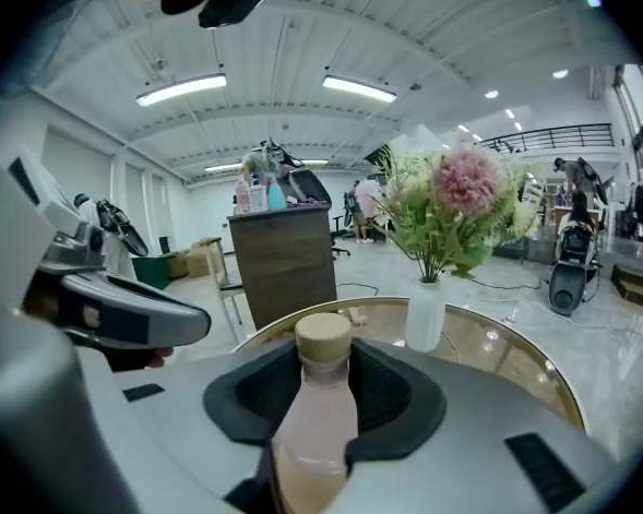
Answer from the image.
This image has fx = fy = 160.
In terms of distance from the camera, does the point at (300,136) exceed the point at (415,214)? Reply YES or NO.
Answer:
YES
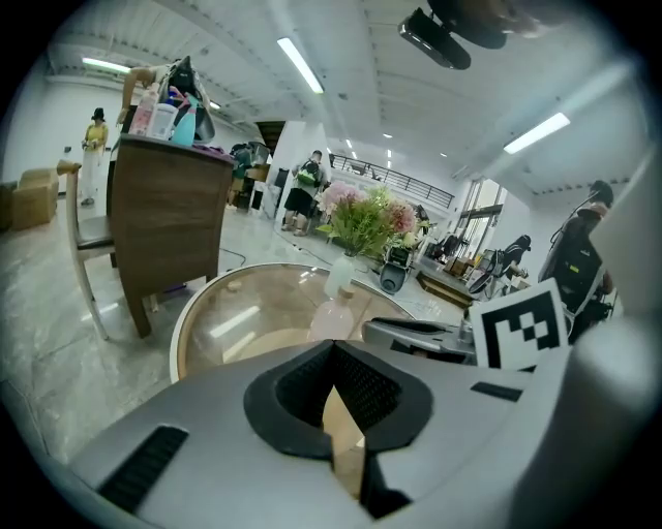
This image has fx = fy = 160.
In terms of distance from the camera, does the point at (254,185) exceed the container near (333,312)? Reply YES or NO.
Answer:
YES
